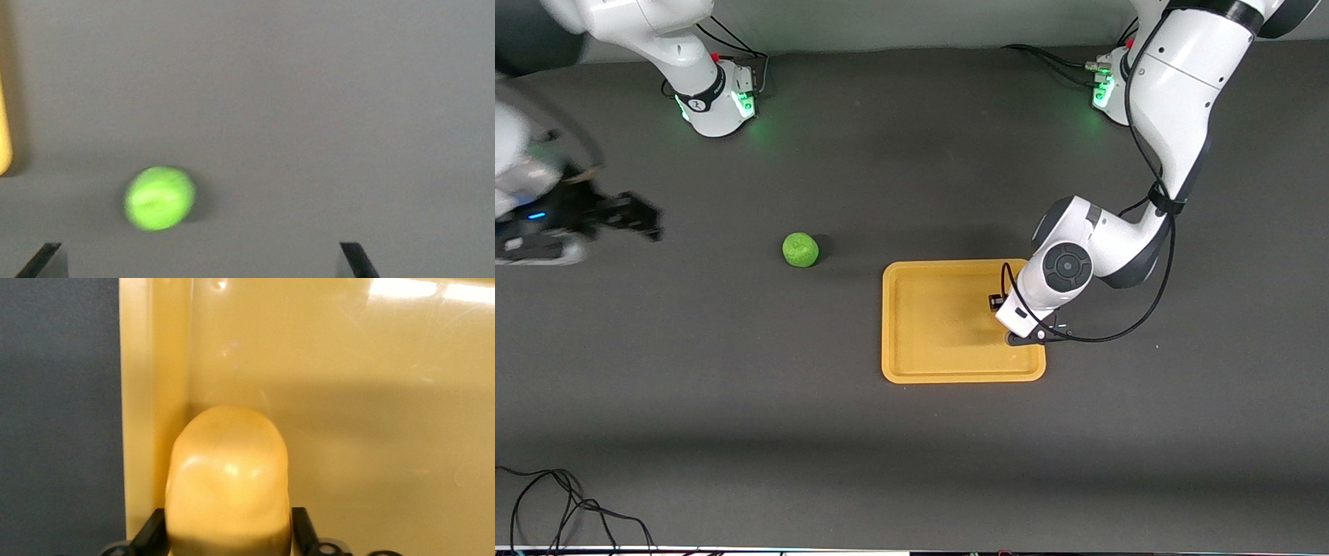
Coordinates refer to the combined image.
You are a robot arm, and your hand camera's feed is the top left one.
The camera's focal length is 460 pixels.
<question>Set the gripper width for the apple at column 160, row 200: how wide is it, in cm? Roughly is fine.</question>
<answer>9 centimeters</answer>
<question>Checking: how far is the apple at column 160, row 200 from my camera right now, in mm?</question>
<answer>541 millimeters</answer>
